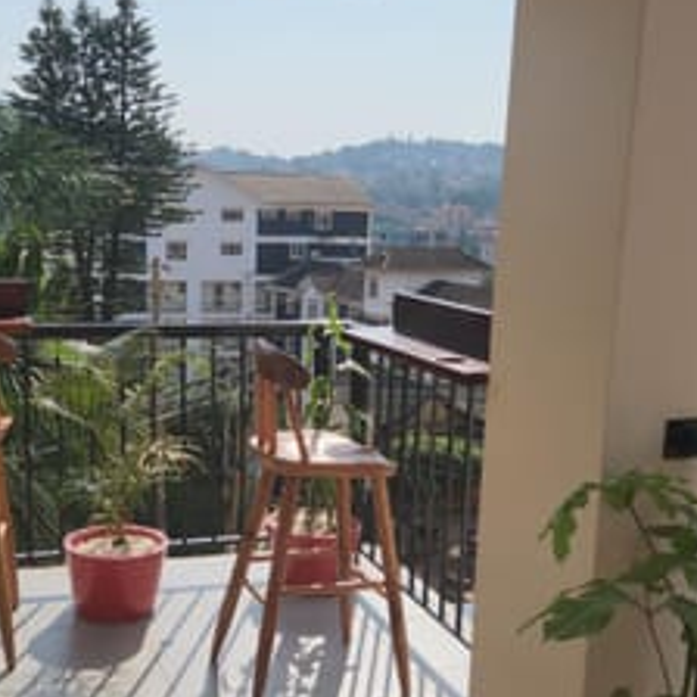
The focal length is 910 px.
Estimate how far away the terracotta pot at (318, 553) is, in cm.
298.6
